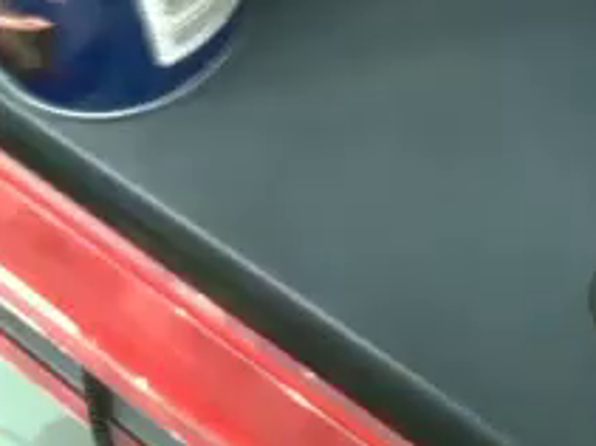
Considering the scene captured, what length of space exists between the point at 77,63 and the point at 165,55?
0.02 metres

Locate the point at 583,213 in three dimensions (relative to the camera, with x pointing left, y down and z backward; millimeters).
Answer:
(-55, -1, -194)

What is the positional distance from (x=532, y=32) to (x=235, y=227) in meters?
0.08

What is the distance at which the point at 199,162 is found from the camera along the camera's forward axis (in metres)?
0.20

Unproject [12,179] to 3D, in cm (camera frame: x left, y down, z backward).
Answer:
(6.7, -1.0, -20.9)

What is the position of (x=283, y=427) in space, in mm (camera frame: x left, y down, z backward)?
(4, 44, -195)

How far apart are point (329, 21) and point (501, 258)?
0.07m

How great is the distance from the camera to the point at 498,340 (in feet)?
0.60

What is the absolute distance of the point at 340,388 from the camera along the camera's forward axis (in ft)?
0.60

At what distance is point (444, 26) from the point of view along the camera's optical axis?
0.694 feet

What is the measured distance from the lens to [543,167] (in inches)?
7.80

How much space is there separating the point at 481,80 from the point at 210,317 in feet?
0.25

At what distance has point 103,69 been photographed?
190mm

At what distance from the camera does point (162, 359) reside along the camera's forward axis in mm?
208

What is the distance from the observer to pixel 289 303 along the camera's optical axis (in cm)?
18.8

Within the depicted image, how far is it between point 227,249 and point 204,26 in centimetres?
4.8

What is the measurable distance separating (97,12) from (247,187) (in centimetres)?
4.8

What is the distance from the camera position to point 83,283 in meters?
0.21
